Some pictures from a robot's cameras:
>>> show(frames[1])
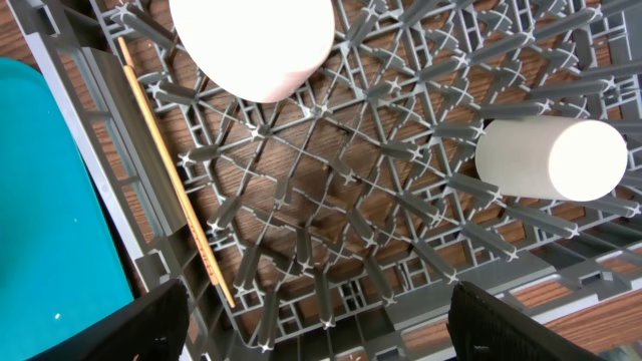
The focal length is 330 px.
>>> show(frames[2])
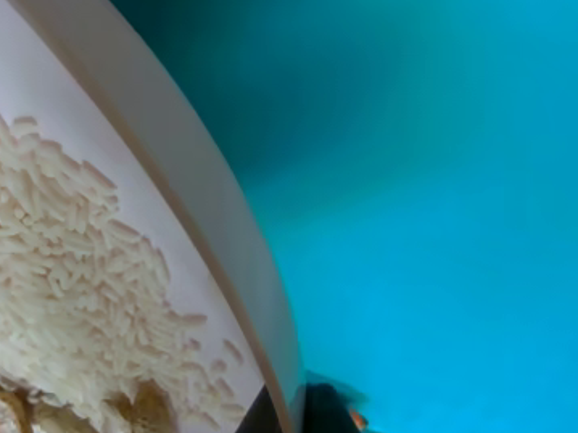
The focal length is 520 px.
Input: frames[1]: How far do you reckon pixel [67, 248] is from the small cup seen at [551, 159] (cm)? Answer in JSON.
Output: {"estimate_cm": 43.4}
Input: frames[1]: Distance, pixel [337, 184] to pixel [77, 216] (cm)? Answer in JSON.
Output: {"estimate_cm": 26.0}
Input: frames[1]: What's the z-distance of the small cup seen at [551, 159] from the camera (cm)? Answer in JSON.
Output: {"estimate_cm": 22.4}
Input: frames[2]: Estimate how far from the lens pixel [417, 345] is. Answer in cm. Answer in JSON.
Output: {"estimate_cm": 24.0}
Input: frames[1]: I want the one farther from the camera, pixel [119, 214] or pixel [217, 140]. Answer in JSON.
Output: {"estimate": "pixel [217, 140]"}
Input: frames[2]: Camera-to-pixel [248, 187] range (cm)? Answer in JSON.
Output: {"estimate_cm": 20.5}
